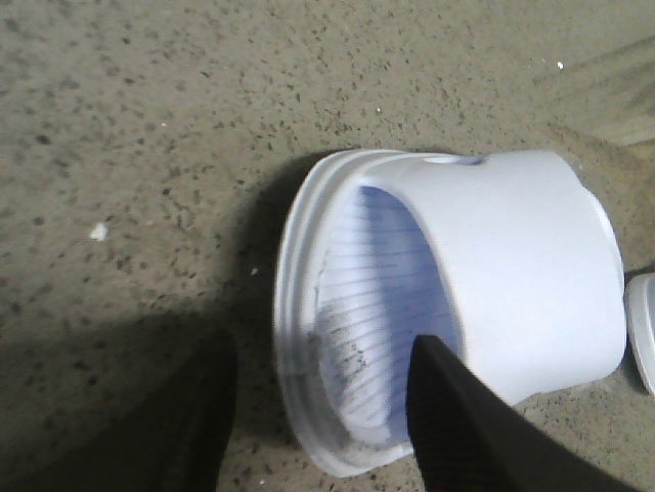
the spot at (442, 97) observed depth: 9.7 inches.
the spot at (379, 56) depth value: 8.5 inches.
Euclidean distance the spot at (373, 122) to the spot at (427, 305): 3.4 inches.
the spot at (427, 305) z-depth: 5.9 inches.
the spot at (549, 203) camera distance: 7.0 inches.
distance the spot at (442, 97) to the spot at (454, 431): 7.4 inches.
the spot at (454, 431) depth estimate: 3.4 inches.
